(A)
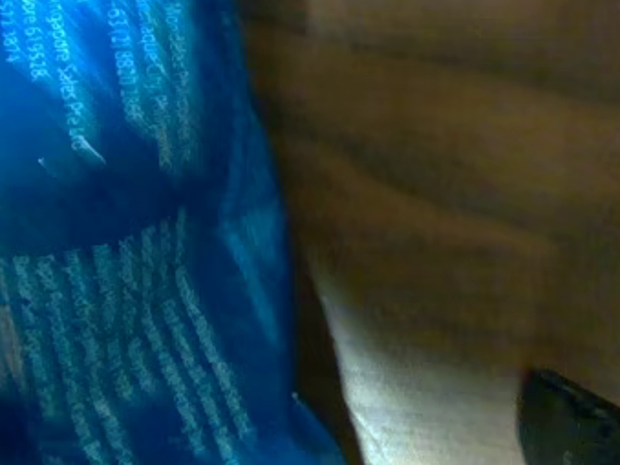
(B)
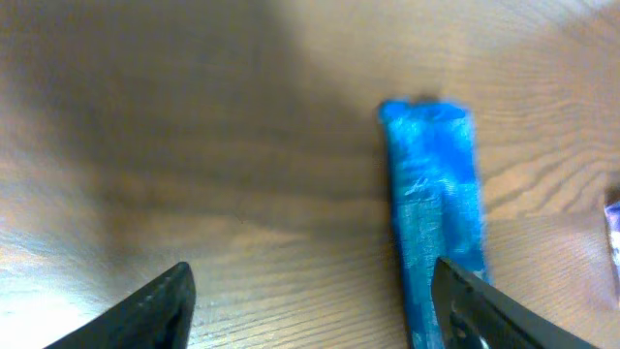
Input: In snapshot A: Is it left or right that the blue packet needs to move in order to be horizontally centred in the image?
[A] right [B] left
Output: [A] right
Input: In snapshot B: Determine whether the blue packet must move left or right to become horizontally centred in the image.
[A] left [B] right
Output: [A] left
